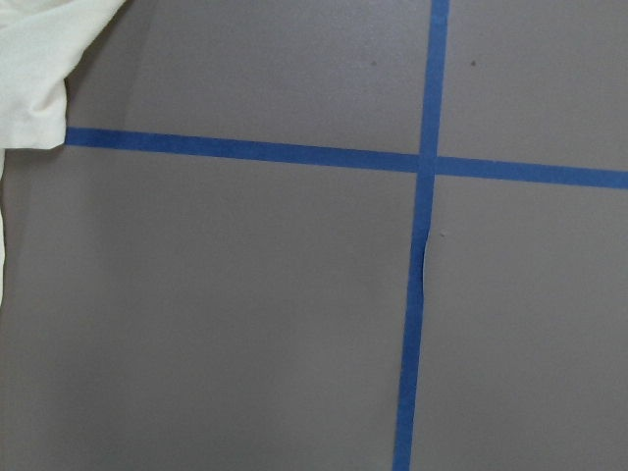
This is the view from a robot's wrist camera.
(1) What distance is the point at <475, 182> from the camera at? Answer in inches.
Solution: 9.9 in.
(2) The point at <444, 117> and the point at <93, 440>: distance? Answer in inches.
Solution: 10.1 in.
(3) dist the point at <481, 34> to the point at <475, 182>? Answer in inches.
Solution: 3.2 in.
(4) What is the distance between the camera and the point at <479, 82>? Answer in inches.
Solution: 9.8 in.
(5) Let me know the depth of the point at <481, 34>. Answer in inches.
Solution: 9.8 in.
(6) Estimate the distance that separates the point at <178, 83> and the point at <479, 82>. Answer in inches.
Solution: 6.4 in.
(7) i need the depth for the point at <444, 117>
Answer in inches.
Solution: 9.8 in.
